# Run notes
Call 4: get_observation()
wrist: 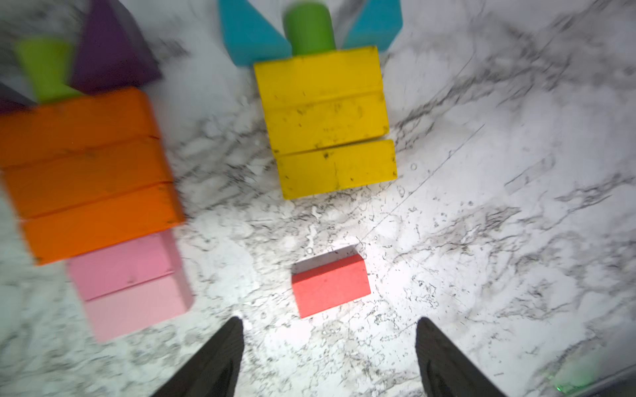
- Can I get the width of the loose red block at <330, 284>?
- approx. 1.2in
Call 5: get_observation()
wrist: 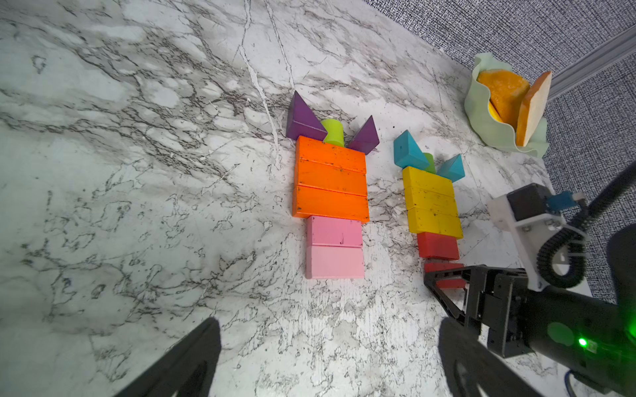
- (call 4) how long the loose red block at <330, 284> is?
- approx. 2.3in
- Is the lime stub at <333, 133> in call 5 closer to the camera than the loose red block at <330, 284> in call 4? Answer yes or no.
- no
